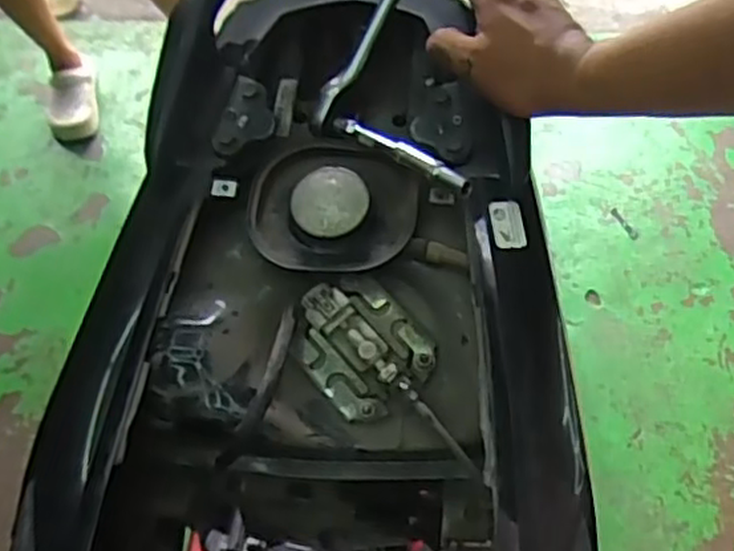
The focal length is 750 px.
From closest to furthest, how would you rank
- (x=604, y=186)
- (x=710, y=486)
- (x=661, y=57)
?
(x=661, y=57) → (x=710, y=486) → (x=604, y=186)

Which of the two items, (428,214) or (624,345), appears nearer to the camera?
(428,214)

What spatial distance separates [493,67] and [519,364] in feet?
1.064

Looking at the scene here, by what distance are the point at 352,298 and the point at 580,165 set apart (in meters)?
1.348

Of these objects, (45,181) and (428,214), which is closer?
(428,214)

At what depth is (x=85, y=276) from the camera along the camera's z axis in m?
1.650

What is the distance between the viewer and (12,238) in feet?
5.514

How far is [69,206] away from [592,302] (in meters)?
1.157

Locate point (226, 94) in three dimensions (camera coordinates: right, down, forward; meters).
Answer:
(-0.105, -0.137, 0.573)

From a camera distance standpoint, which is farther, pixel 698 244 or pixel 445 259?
pixel 698 244

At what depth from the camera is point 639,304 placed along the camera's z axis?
1508mm

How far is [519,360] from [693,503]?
771 mm

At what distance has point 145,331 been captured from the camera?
0.511 metres

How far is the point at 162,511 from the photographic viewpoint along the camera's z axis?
0.565m

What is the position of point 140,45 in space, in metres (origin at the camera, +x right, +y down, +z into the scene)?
(-0.573, -0.584, 1.938)

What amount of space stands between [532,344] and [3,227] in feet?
4.475

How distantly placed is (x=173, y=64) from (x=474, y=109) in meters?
0.222

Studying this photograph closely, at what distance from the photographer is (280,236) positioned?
0.541 metres

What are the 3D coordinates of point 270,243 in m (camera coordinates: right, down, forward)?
(-0.067, -0.023, 0.532)

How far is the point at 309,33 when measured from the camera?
60.9 centimetres

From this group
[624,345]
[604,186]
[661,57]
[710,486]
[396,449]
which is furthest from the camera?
[604,186]

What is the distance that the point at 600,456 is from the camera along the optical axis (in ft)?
4.395

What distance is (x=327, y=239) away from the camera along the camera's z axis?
51.9cm
